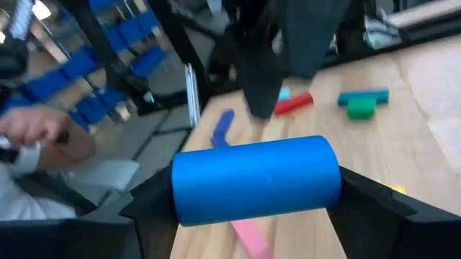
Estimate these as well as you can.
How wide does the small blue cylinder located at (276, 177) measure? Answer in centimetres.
2.7 cm
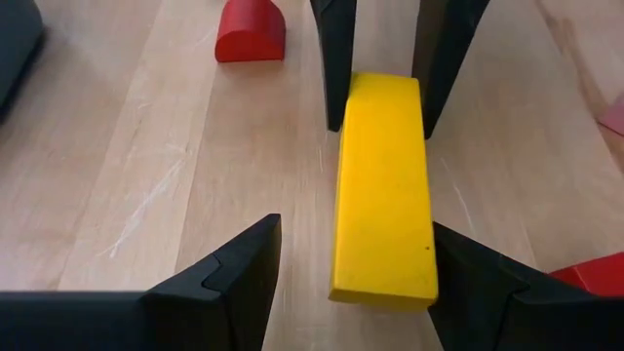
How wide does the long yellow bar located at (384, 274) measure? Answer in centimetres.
2.4 cm
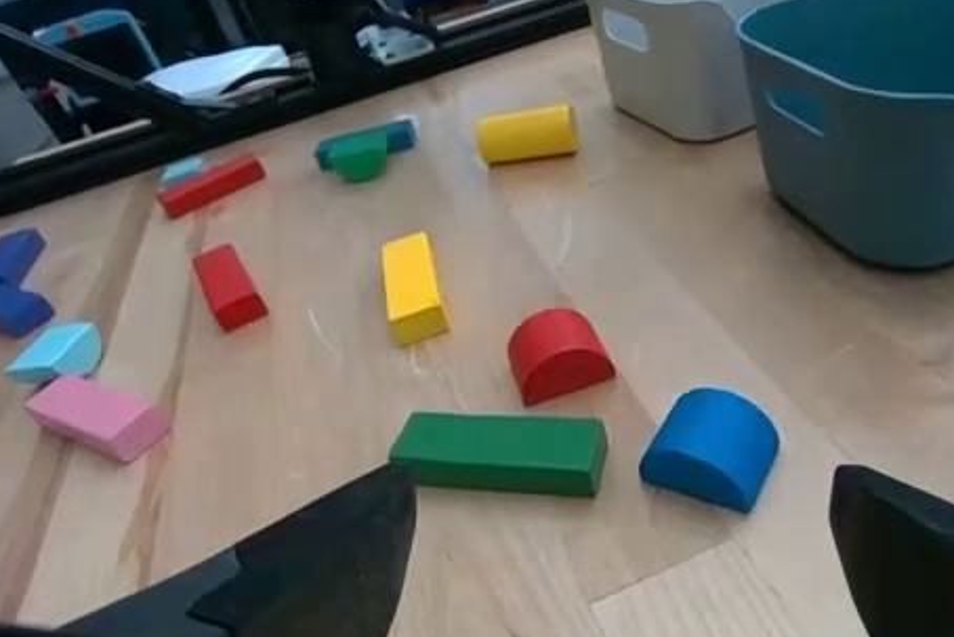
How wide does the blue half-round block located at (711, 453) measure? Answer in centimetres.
3.5 cm
